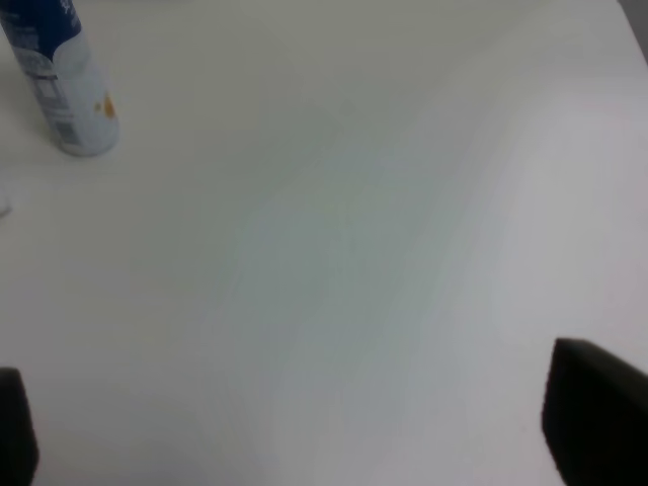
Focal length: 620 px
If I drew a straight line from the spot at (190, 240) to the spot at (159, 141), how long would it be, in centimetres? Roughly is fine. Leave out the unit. 11
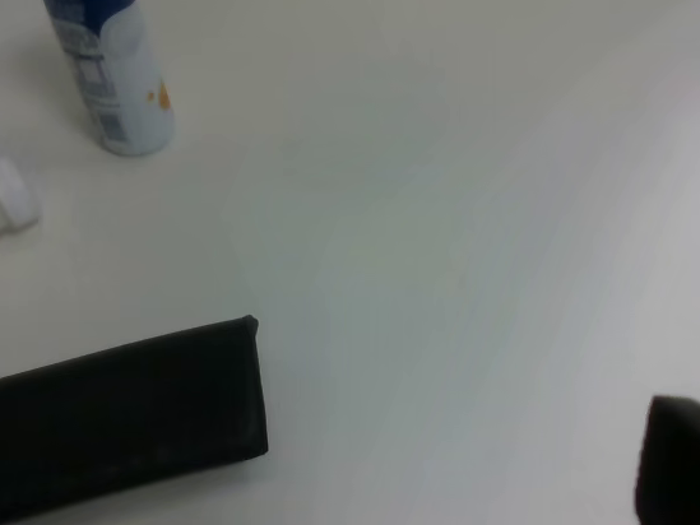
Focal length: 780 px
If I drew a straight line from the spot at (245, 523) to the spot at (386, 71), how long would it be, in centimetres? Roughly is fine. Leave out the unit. 34
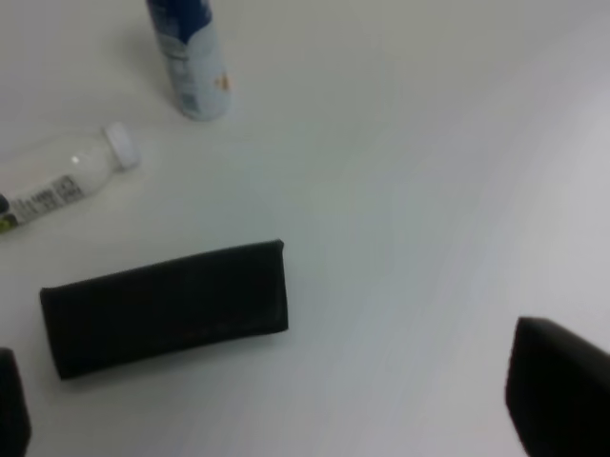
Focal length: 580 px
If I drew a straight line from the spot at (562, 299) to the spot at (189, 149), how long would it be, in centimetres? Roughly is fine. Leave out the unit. 34
